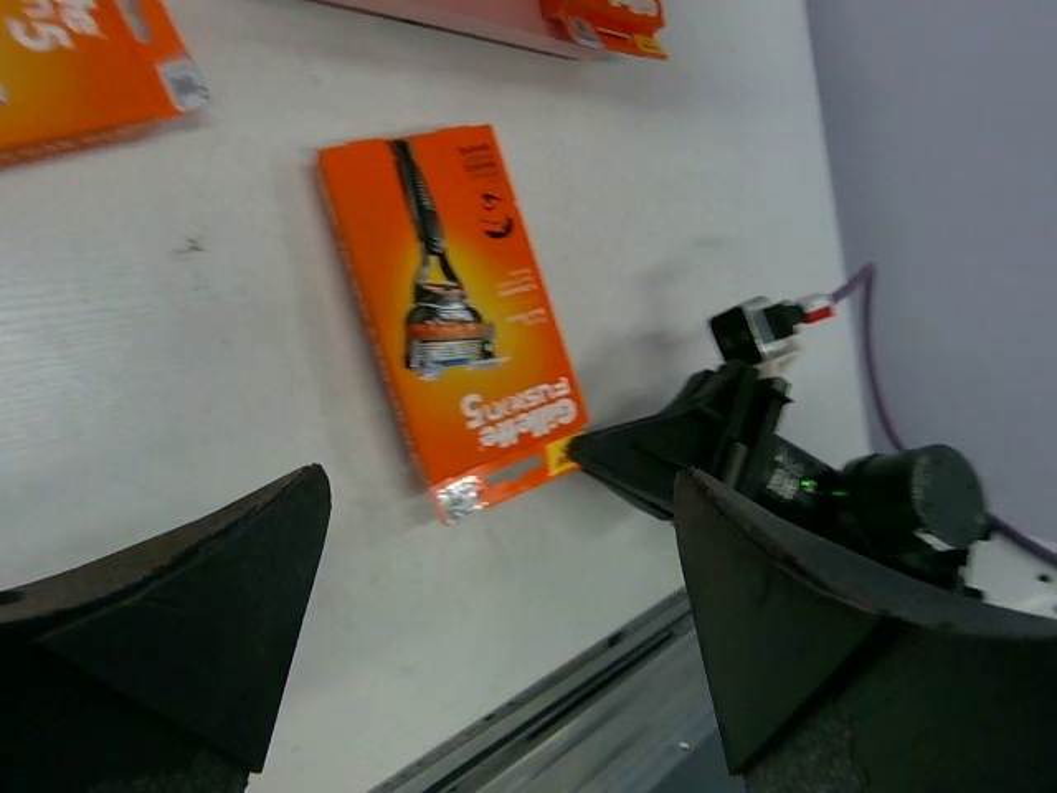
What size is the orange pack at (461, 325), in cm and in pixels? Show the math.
True size ≈ 19.8 cm
Edge pixels: (399, 139), (517, 493)
Size in pixels = √((517 − 399)² + (493 − 139)²) = 373 px
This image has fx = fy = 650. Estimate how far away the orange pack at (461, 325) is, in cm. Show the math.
Distance from the camera = focal length × true size ÷ size in pixels = 650 × 19.8 ÷ 373 = 34.5 cm
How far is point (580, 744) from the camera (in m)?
0.447
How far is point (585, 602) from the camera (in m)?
0.453
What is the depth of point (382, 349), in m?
0.330
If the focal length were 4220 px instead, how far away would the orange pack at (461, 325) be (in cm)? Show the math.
Distance from the camera = focal length × true size ÷ size in pixels = 4220 × 19.8 ÷ 373 = 224.0 cm
